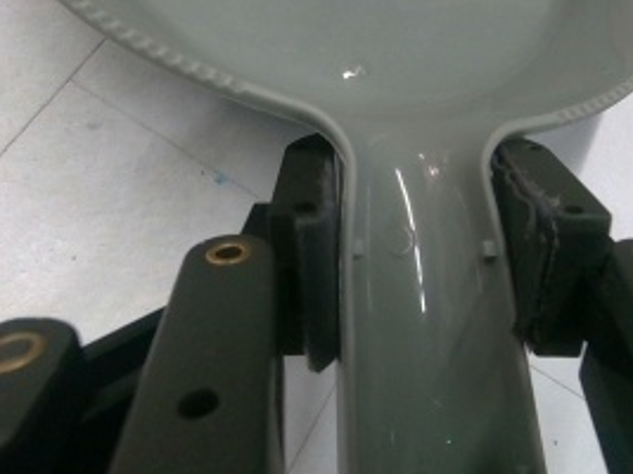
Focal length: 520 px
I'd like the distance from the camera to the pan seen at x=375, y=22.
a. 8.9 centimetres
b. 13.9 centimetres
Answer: b
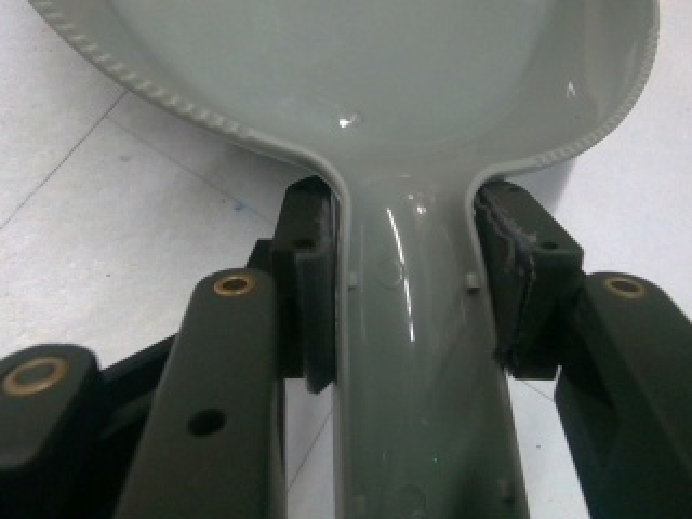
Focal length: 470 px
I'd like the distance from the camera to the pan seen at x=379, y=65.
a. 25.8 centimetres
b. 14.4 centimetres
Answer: b
